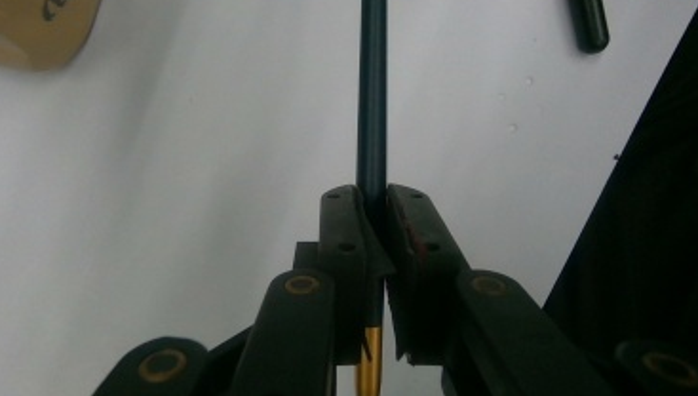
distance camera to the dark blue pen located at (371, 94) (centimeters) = 8.6
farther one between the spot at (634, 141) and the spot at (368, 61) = spot at (634, 141)
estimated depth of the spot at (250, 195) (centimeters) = 19.3
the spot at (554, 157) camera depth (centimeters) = 20.4
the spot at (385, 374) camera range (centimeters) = 21.3
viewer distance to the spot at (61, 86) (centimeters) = 17.7
